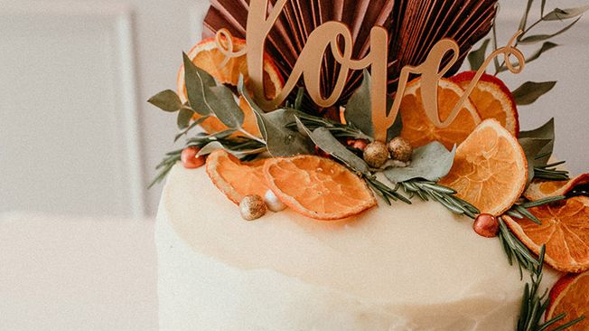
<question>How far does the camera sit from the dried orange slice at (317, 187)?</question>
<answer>0.534m</answer>
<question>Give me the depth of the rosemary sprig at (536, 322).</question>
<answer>0.515m</answer>
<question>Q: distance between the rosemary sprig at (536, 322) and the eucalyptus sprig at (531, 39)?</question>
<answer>0.145m</answer>
